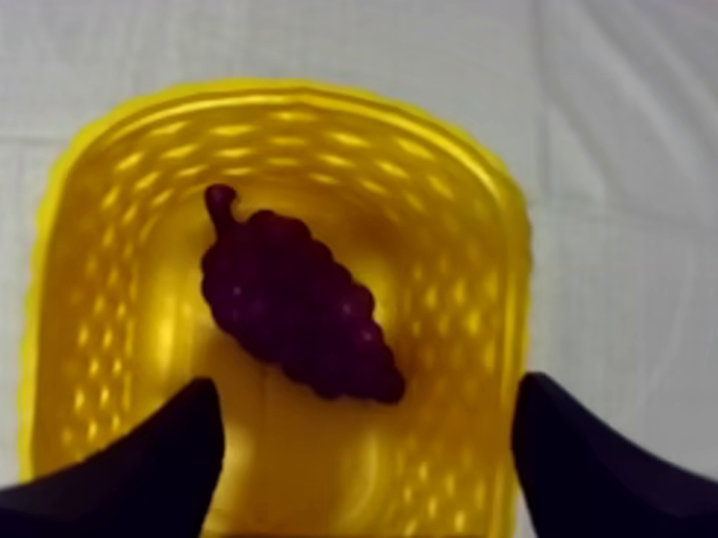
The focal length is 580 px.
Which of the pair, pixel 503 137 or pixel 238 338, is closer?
pixel 238 338

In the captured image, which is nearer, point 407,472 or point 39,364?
point 39,364

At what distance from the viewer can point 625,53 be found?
0.35 m

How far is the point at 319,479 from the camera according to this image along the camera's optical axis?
27.9 cm

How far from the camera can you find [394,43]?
323 mm

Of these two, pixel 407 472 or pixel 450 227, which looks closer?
pixel 450 227

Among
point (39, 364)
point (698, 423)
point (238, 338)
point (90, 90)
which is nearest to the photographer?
point (39, 364)

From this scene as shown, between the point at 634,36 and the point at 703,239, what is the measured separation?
0.15m

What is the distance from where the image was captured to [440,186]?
0.23 metres

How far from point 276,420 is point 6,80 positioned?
10.07 inches

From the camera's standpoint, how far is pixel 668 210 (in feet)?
1.11

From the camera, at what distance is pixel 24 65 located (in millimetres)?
288

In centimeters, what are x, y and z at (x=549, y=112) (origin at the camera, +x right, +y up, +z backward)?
(11.7, 9.7, -33.3)

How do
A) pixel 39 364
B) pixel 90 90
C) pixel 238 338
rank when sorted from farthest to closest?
pixel 90 90
pixel 238 338
pixel 39 364

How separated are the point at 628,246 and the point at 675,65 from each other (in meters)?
0.15

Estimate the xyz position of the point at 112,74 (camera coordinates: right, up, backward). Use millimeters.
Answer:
(-143, 112, -296)

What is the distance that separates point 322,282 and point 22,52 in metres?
0.24

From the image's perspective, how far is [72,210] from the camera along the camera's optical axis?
0.18 metres

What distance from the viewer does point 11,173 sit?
280mm

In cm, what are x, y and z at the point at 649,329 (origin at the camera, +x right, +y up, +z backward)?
(18.1, -3.8, -32.5)

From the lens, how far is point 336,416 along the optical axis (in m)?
0.28

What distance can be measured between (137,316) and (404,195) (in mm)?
135

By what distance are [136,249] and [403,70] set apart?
18.3 centimetres
